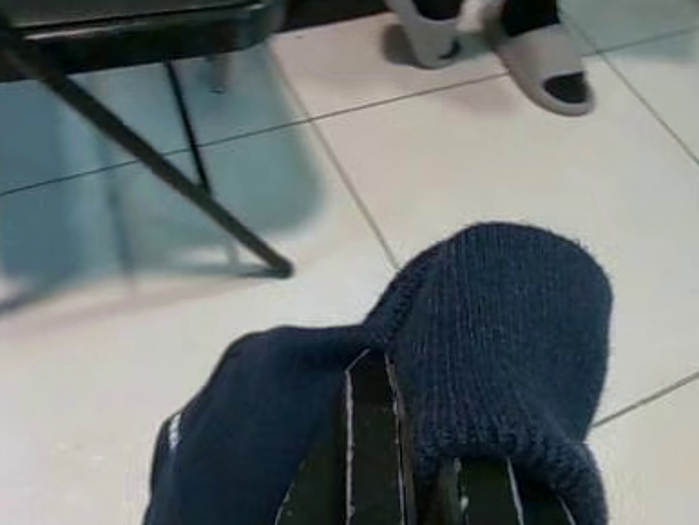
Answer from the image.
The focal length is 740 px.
Looking through the camera, the point at <66, 283> is about 88 centimetres away.
The point at <317, 67> appears at a camera distance of 113 centimetres.
Relative to the camera, the point at <292, 131> sits at a depth of 105 centimetres.
